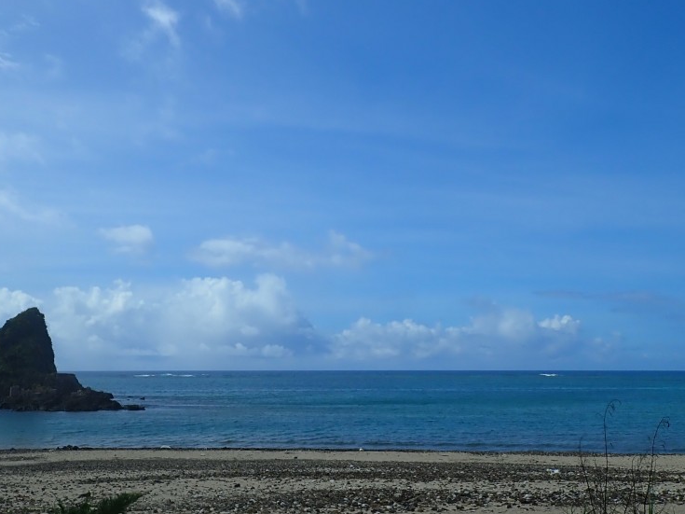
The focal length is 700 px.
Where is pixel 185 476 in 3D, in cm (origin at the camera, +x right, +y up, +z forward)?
(-668, -934, 2944)

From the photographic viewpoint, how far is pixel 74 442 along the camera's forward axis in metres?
52.2

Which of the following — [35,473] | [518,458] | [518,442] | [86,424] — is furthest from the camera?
[86,424]

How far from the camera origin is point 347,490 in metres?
24.7

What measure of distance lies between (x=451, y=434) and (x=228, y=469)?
28.7 meters

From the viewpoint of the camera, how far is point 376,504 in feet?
71.9

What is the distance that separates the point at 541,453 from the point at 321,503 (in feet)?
79.0

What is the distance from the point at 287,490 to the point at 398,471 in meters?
7.87

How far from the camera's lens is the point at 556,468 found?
33221 mm

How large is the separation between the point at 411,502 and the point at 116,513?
1116cm

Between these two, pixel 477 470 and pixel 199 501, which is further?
pixel 477 470

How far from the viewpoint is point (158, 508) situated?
69.0 ft

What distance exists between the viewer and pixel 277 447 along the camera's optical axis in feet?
158

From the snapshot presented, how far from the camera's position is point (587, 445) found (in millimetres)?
50792

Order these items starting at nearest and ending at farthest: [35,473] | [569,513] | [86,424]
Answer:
[569,513] → [35,473] → [86,424]

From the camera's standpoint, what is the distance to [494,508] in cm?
2152

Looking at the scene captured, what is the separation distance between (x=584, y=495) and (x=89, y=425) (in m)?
55.2

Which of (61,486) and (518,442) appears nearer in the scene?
(61,486)

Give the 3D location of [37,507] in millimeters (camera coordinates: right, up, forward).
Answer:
(-9278, -7656, 20748)

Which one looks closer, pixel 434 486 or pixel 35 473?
pixel 434 486

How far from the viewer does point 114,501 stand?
14117 mm

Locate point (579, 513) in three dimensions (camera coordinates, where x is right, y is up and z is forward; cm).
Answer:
(669, -732, 2074)

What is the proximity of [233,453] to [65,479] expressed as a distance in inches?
543
